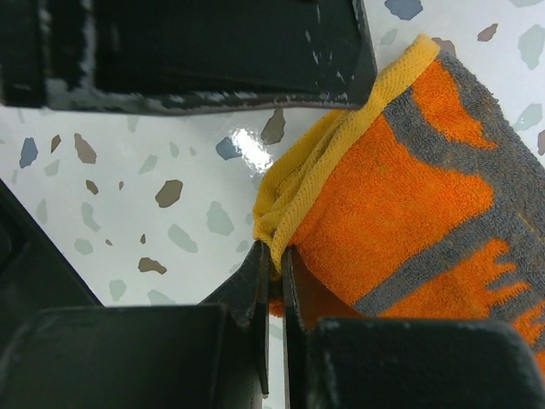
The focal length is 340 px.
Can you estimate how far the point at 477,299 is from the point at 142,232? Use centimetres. 18cm
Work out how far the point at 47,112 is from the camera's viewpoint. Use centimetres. 20cm
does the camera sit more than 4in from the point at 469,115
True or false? True
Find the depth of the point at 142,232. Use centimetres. 20cm
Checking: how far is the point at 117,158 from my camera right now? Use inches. 8in
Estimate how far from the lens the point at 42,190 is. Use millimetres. 213mm
